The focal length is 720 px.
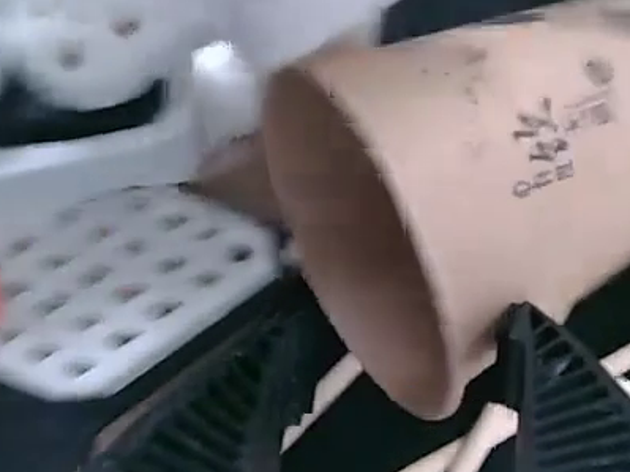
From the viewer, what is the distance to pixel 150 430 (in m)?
0.10

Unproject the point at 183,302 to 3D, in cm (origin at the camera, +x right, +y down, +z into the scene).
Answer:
(-3.0, 1.5, 16.7)

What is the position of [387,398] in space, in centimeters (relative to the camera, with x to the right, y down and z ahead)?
(1.8, 4.0, 17.5)

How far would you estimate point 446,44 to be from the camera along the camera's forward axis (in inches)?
4.97

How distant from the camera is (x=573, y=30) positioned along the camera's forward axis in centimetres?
13.2

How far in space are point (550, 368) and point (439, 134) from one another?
1.57 inches

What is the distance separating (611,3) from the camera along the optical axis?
144mm

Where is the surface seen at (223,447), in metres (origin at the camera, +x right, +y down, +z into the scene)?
(-0.012, 0.029, 0.099)

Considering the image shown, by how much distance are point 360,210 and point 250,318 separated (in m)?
0.04

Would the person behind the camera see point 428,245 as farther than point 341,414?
No

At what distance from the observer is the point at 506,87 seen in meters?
0.12

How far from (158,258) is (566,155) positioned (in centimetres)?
9.5

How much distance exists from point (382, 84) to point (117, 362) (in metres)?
0.09

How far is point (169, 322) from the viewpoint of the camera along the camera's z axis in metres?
0.17

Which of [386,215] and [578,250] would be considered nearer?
[578,250]

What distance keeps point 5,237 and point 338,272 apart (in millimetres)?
76

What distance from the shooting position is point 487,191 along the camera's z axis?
0.12 metres

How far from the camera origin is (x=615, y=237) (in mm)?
132

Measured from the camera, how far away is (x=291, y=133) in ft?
0.51

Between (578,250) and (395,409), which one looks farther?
(395,409)

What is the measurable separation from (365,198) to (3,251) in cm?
8.4
